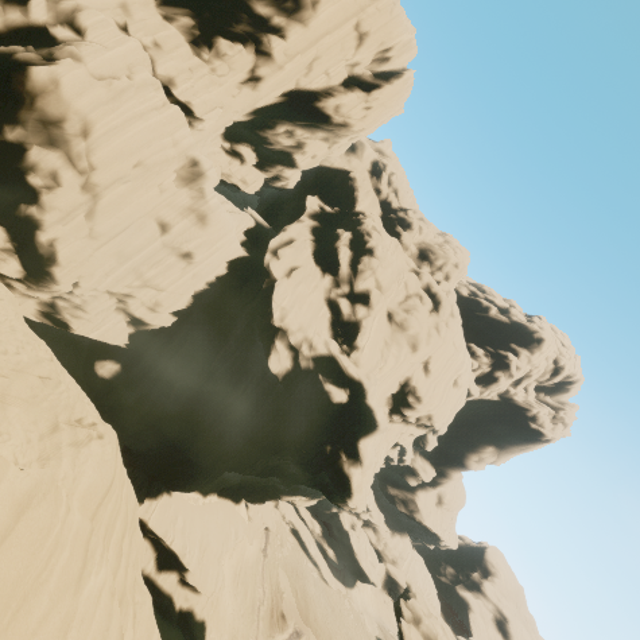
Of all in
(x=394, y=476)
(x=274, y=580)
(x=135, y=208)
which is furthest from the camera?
(x=394, y=476)

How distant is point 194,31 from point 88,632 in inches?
1233

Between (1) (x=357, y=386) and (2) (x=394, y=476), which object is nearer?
(1) (x=357, y=386)

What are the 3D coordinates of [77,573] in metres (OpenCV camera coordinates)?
(-4.99, 5.14, 9.09)

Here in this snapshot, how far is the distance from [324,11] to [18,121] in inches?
808

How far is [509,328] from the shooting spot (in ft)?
204

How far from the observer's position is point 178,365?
104 ft

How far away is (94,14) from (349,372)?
28646 millimetres

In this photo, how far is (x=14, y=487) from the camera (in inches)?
272

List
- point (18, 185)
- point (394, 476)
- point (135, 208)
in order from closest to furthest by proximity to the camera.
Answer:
point (18, 185), point (135, 208), point (394, 476)

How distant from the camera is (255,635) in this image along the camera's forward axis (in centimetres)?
4401

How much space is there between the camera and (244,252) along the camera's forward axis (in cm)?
3575

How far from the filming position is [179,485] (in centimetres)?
3449

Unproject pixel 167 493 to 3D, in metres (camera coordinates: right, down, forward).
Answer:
(-13.03, 14.58, 37.57)

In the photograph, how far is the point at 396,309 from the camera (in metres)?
42.4

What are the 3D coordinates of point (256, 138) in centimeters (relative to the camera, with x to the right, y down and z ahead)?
(-619, -1783, 4016)

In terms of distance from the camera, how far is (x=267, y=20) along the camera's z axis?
27449 mm

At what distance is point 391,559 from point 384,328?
5285cm

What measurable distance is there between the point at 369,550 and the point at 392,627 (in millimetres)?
13924

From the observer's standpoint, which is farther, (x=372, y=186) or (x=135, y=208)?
(x=372, y=186)

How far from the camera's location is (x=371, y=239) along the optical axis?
149ft

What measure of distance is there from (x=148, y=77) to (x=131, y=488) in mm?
21642

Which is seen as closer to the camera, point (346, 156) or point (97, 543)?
point (97, 543)
